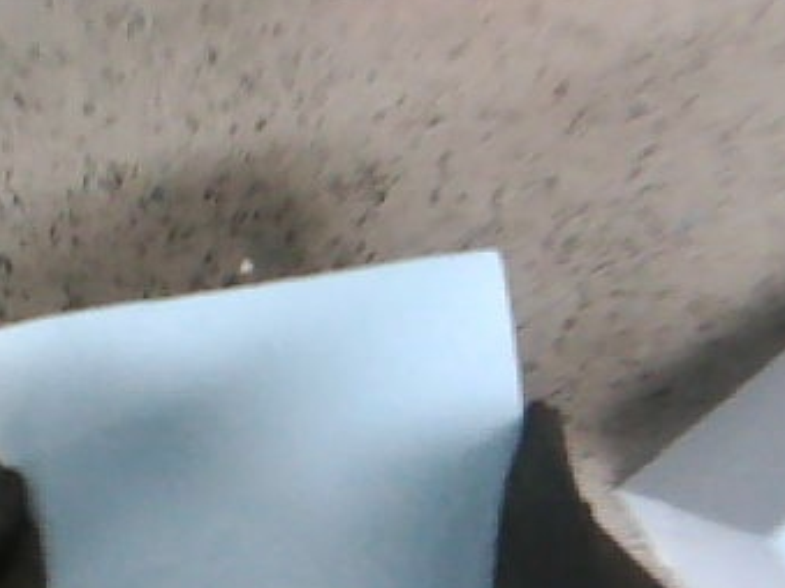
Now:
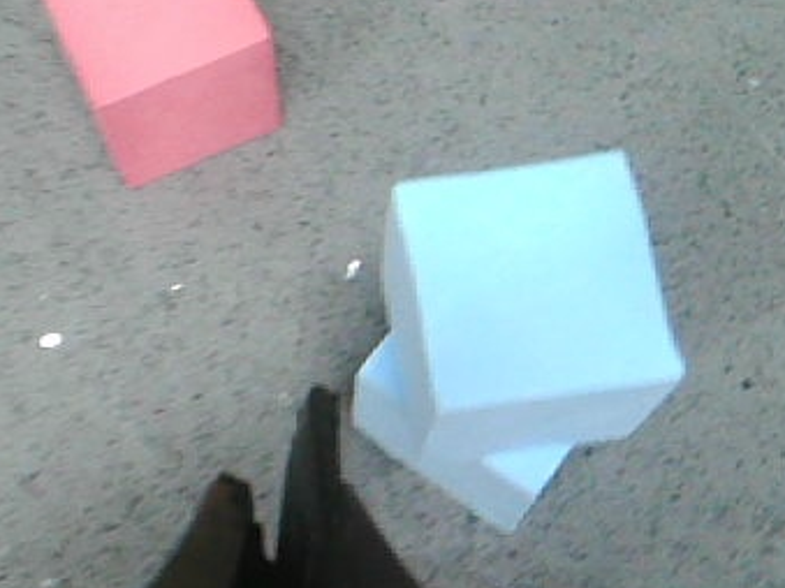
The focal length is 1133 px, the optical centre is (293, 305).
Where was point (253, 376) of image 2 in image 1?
hidden
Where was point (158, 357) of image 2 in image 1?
hidden
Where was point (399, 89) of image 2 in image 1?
out of view
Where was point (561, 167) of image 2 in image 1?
out of view
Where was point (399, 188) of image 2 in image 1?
out of view
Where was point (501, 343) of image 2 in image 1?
out of view
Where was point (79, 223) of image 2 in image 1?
out of view
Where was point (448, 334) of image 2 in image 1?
out of view
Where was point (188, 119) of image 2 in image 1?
out of view
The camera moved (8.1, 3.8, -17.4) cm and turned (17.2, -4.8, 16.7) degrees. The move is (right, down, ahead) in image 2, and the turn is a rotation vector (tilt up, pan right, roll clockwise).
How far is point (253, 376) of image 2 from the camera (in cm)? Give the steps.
Match in image 1: hidden, so can't triangulate
Estimated depth ~ 38.4 cm
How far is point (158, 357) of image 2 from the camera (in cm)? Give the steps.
Match in image 1: hidden, so can't triangulate
Estimated depth ~ 38.7 cm
